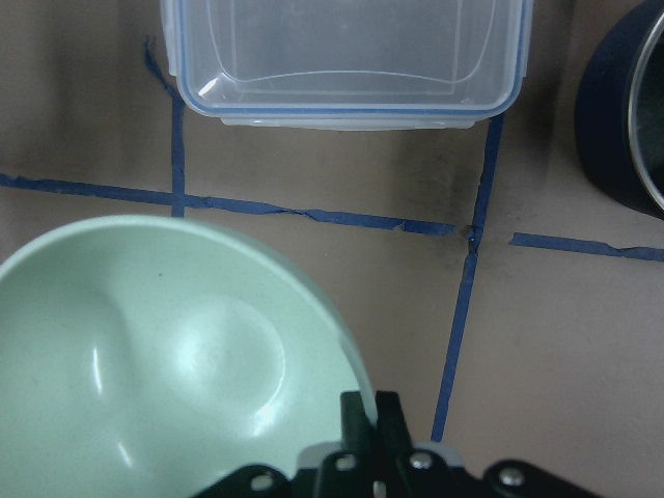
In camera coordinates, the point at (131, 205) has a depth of 38.9 cm.
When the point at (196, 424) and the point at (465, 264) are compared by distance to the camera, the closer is the point at (196, 424).
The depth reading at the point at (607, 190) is 35.4 cm.
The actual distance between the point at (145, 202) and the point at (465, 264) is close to 26.3 cm.
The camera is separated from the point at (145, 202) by 38.8 cm.
